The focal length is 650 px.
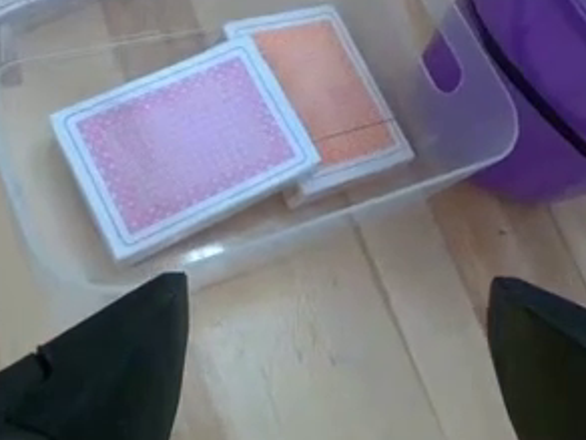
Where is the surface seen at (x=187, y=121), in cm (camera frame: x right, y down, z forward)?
(-4.3, -4.0, 26.4)

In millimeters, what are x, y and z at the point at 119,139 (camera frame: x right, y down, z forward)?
(-69, -32, 256)

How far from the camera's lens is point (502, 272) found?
1.121ft

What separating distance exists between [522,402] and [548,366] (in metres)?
0.010

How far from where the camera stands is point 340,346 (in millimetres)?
292

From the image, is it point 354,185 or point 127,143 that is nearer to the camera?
point 127,143

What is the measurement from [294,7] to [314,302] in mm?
164

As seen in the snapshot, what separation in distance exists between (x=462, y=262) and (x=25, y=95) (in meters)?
0.222

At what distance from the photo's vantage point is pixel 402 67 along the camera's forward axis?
13.01 inches

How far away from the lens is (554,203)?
0.373m

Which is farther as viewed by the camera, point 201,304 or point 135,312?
point 201,304

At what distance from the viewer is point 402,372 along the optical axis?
299 mm

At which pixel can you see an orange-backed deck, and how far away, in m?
(328, 97), 0.310 m

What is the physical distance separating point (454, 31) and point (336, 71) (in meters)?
0.060

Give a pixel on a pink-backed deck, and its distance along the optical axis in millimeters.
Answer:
(189, 143), 262 millimeters

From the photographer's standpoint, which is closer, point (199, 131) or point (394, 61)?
point (199, 131)

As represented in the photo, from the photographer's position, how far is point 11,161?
0.869 feet

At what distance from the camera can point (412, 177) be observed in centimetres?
32.7

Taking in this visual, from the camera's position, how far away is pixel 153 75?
0.266 meters
